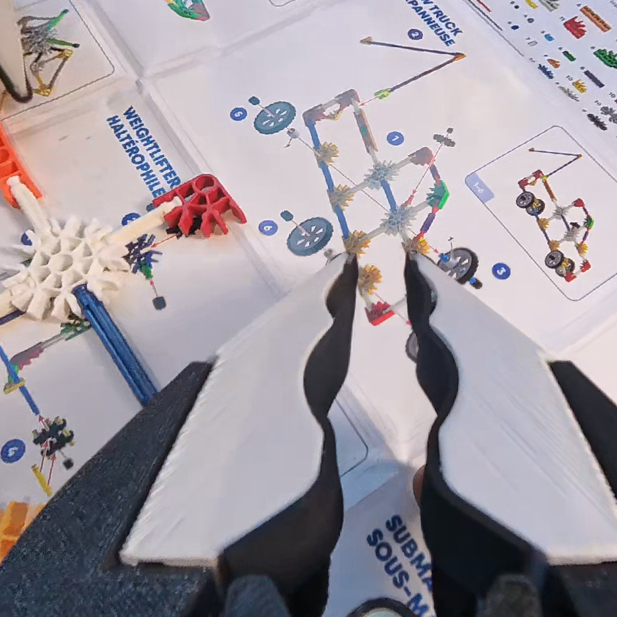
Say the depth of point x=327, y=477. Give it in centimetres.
7.4 cm
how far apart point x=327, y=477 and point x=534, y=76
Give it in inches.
8.3 in
